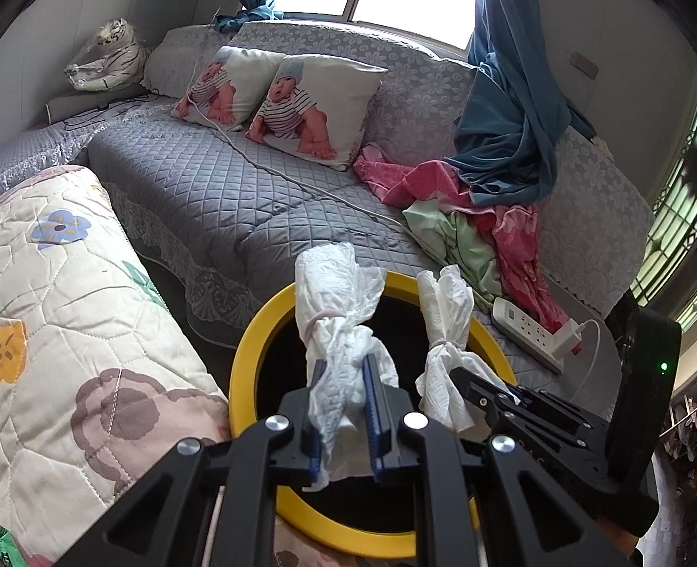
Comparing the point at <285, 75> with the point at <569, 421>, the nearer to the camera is the point at <569, 421>.
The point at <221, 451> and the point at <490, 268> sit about 55.2 cm from each other.
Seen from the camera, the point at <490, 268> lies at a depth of 51.4 cm.
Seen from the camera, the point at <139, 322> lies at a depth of 18.6 cm.
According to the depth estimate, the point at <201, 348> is 57.1 cm from the camera.
